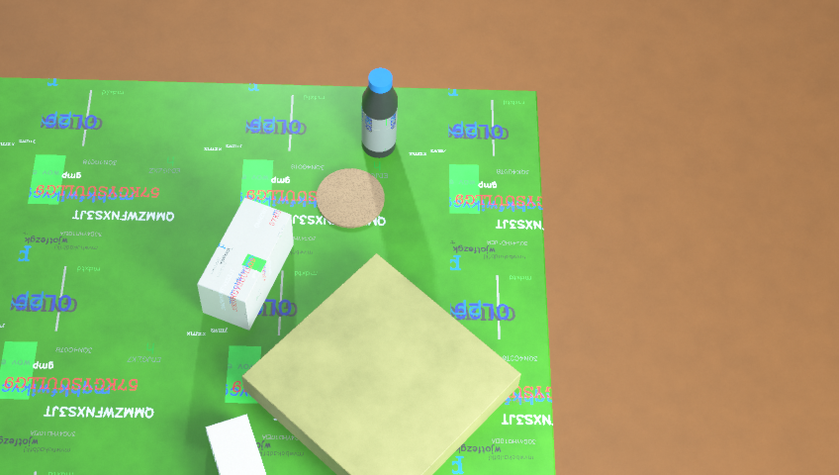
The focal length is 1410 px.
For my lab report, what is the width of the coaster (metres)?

About 0.09 m

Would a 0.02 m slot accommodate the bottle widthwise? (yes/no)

No

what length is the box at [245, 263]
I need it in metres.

About 0.15 m

